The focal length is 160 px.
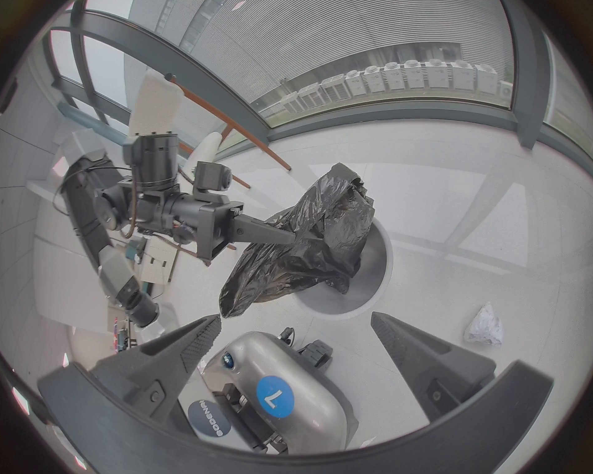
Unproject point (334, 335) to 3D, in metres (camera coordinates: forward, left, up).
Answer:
(0.467, -0.123, -0.321)

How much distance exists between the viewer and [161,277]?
1536 millimetres

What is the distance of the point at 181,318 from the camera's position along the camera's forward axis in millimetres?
1179

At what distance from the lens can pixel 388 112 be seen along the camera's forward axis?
0.539 m

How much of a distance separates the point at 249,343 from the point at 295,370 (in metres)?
0.134

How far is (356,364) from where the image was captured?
394 millimetres

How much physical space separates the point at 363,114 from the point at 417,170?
0.393 m

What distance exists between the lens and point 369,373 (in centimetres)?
36.3

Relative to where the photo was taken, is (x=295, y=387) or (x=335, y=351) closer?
(x=295, y=387)

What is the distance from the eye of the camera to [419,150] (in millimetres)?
459

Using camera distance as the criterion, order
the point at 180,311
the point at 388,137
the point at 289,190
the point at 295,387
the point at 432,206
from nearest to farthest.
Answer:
the point at 295,387 < the point at 432,206 < the point at 388,137 < the point at 289,190 < the point at 180,311

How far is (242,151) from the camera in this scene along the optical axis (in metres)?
1.355

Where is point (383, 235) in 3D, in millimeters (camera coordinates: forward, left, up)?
(261, -153, 2)

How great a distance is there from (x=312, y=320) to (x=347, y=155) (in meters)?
0.684

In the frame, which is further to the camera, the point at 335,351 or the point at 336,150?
the point at 336,150

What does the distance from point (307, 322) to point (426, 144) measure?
79.0 centimetres

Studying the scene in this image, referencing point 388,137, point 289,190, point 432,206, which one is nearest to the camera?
point 432,206

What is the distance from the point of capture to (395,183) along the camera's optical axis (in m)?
0.491

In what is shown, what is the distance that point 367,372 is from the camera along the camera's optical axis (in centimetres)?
36.7

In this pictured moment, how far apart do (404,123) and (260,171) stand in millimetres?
861

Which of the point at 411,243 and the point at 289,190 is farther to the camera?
the point at 289,190

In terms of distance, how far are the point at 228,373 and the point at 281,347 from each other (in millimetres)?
173

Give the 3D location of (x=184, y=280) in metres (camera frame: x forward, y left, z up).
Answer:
(1.315, 1.066, -0.415)
